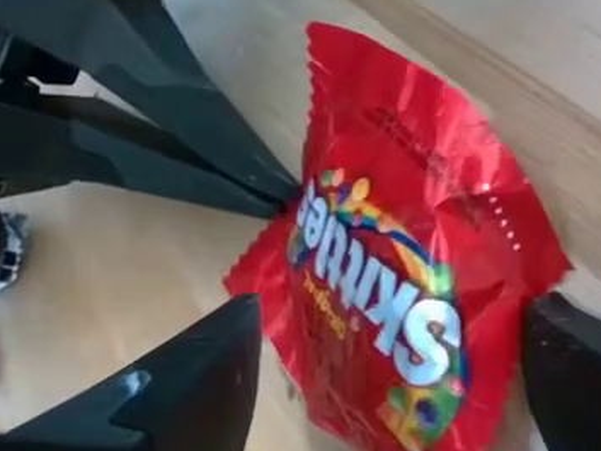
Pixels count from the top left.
The arm's lateral step to align the jaws with the red candy is 0.2 centimeters to the left.
Relative to the camera, the red candy sits at a depth of 10.4 centimeters.
